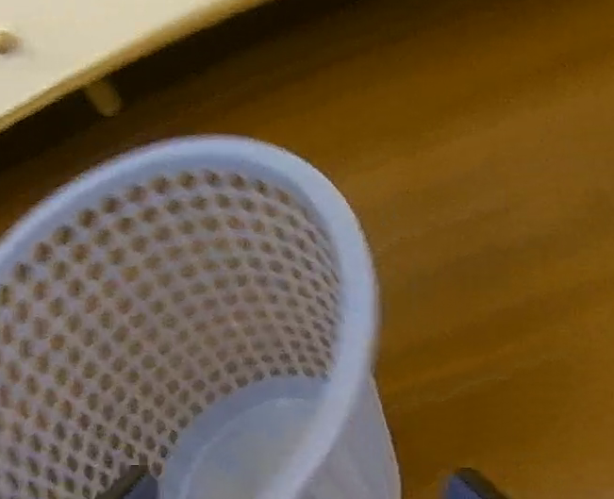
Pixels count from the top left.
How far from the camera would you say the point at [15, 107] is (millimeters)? 695 mm.
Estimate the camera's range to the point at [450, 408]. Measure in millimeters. 455 mm.
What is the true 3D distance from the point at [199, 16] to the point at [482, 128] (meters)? 0.296 m.
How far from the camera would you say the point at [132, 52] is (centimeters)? 68.2 cm.
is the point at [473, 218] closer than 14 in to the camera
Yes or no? No.
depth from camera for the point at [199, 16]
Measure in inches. 26.3 in.
